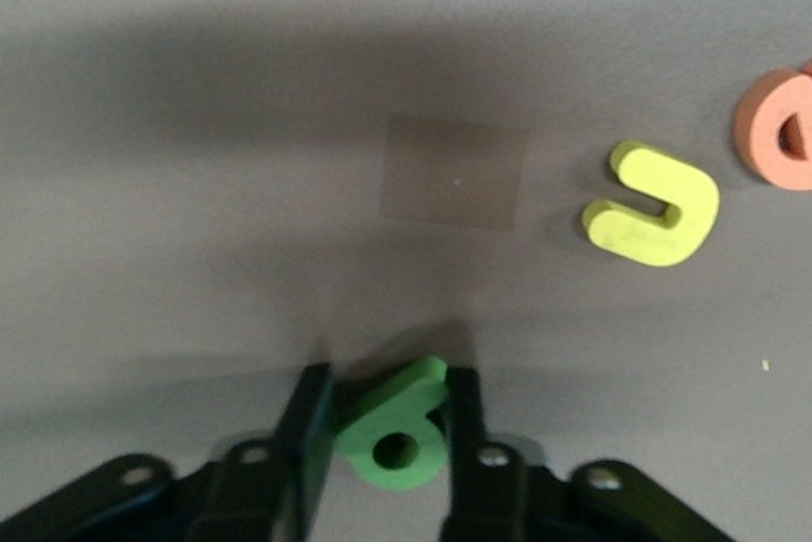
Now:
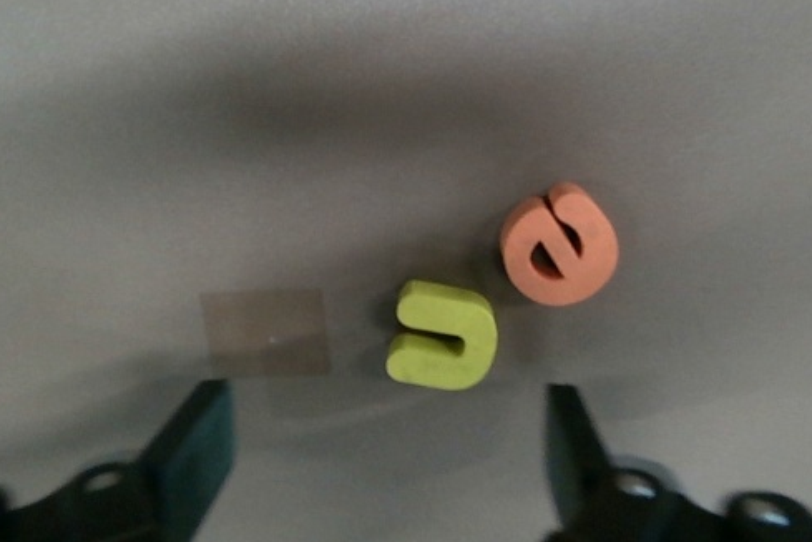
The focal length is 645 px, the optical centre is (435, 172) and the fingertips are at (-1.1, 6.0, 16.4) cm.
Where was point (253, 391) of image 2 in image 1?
[419, 237]
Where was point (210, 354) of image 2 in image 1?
[382, 187]
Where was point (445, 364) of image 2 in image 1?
[653, 236]
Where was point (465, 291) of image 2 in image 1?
[689, 163]
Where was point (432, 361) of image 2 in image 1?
[639, 229]
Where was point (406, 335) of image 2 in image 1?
[608, 200]
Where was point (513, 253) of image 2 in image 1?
[763, 122]
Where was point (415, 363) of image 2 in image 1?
[621, 228]
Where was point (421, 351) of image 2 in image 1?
[629, 217]
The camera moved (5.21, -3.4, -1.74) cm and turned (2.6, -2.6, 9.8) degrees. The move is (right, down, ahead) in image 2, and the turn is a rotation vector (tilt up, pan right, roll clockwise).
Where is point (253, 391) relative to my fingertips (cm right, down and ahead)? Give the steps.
In image 1: (419, 237)
Lens distortion: small
With the camera's turn undone = (419, 237) rotated by (-2.6, 2.6, -9.8) degrees = (462, 266)
Shift in x = 462 - 253 = 209 px
Pixels from centre = 462 - 435 = 27 px
Depth = (focal length × move right - pixels from centre × move ahead) / shift = (645 × 5.21 - 27 × (-1.74)) / 209 = (3360.45 - (-46.98)) / 209 = 3407.43 / 209 = 16.3 cm
Right of the camera = (x - centre x) × depth / focal length = (253 - 435) × 16.3 / 645 = -4.6 cm
Down from the camera = (y - centre y) × depth / focal length = (391 - 172) × 16.3 / 645 = 5.5 cm
From the fingertips = (right, down, depth) - fingertips = (-4.6, 5.5, 16.3) - (-1.1, 6.0, 16.4) = (-3.5, -0.5, -0.1) cm
Between the fingers? maybe
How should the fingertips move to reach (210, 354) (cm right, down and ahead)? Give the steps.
In image 1: (382, 187)
Lens distortion: small
With the camera's turn undone = (382, 187) rotated by (-2.6, 2.6, -9.8) degrees = (417, 222)
Shift in x = 417 - 210 = 207 px
Pixels from centre = 417 - 435 = -18 px
Depth = (focal length × move right - pixels from centre × move ahead) / shift = (645 × 5.21 - (-18) × (-1.74)) / 207 = (3360.45 - 31.32) / 207 = 3329.13 / 207 = 16.1 cm
Right of the camera = (x - centre x) × depth / focal length = (210 - 435) × 16.1 / 645 = -5.6 cm
Down from the camera = (y - centre y) × depth / focal length = (354 - 172) × 16.1 / 645 = 4.5 cm
From the fingertips = (right, down, depth) - fingertips = (-5.6, 4.5, 16.1) - (-1.1, 6.0, 16.4) = (-4.5, -1.5, -0.3) cm
Between the fingers? maybe
